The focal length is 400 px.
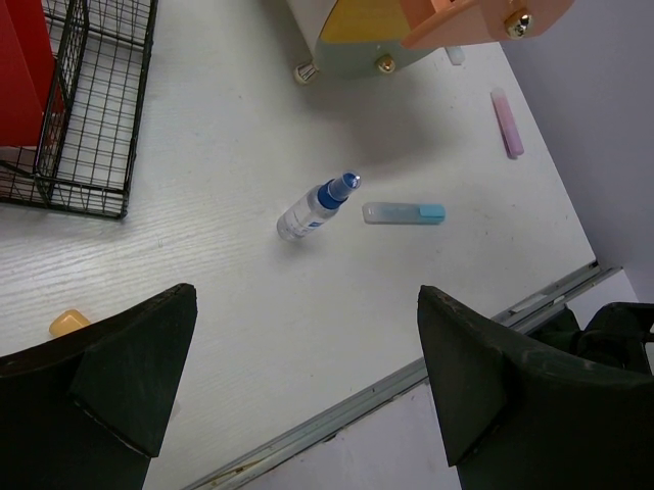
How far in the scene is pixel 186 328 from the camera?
0.14 metres

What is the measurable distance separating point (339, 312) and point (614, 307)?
31.4cm

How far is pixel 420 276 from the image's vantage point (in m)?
0.49

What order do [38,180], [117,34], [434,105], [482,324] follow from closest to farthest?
[482,324], [38,180], [117,34], [434,105]

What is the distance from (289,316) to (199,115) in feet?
0.74

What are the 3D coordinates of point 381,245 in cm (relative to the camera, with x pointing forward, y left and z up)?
(47.5, -7.4, 0.4)

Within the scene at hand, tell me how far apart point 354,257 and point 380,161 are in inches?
5.38

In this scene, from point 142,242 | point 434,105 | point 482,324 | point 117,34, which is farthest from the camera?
point 434,105

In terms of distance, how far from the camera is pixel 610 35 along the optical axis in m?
0.61

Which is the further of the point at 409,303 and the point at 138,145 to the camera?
the point at 409,303

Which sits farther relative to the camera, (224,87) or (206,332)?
(224,87)

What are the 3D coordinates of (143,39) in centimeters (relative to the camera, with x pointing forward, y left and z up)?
(40.0, 17.7, 21.2)

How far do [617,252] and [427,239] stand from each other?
41.4cm

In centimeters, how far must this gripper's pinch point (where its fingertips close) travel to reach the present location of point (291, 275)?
26.8

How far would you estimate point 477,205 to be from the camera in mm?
567

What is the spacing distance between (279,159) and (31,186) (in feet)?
0.76

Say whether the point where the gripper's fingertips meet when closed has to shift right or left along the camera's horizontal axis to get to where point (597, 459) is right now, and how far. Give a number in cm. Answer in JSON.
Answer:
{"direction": "right", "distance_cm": 4.4}

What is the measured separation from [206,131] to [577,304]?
1.924 feet

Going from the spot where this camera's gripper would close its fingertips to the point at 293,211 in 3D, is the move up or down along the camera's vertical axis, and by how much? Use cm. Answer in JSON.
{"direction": "up", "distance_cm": 5.2}

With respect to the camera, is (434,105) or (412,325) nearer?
(412,325)

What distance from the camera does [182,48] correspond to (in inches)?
16.69

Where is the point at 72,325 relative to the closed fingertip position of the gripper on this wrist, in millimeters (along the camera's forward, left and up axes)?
(156, 185, -42)

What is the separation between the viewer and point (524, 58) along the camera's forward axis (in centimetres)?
72.0

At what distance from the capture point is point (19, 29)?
24.1cm

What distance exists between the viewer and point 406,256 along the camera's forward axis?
1.599 ft

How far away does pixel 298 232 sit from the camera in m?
0.40

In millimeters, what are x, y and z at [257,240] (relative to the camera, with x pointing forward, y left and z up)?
(409, 63, 9)
